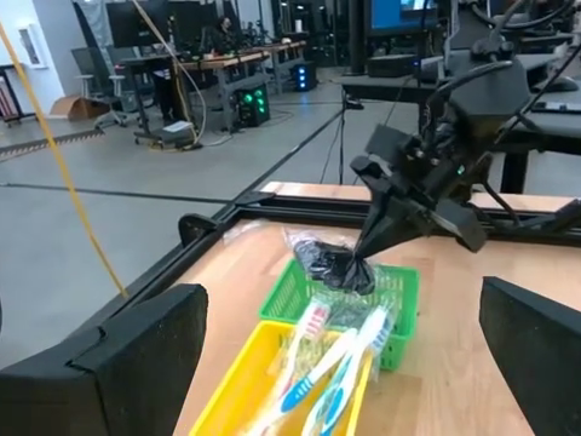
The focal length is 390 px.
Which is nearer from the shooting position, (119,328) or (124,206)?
(119,328)

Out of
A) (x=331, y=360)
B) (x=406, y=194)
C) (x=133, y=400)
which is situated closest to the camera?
(x=133, y=400)

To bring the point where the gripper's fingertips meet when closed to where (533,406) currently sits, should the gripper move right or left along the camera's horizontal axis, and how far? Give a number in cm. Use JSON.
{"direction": "right", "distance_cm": 3.8}

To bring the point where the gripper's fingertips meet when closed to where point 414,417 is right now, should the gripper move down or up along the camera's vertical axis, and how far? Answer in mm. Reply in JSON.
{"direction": "down", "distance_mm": 153}

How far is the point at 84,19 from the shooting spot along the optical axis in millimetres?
5331

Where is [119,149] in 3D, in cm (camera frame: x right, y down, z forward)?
(-195.9, -78.3, 456.8)

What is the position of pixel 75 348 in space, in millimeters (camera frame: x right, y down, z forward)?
(-36, 22, 67)

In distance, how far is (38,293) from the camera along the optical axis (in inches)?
83.00

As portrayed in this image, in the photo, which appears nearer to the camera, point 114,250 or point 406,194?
point 406,194

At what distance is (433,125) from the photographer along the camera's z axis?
1.223 ft

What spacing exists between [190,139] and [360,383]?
439.2 cm

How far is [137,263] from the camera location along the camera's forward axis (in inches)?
89.97

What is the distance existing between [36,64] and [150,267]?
5.320 meters

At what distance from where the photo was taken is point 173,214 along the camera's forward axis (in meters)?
2.819

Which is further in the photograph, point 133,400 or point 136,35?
point 136,35

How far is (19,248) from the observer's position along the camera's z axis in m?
2.600

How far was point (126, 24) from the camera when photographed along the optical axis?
407.7 centimetres

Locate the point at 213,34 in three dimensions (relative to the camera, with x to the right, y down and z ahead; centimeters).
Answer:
(-91.0, -218.1, 470.5)

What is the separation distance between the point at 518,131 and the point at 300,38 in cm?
529.7

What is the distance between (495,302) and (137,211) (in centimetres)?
309.8

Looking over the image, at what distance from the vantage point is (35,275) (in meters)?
2.277

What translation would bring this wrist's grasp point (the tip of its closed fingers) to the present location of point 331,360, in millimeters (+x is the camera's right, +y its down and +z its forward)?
(20, 100, 220)

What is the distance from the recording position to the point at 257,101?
481.9cm

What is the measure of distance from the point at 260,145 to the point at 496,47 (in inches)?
150.58

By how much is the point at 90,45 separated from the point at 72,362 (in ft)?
21.328

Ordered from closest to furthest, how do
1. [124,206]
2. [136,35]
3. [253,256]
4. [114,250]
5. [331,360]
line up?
[331,360] → [253,256] → [114,250] → [124,206] → [136,35]

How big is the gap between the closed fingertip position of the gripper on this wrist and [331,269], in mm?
291
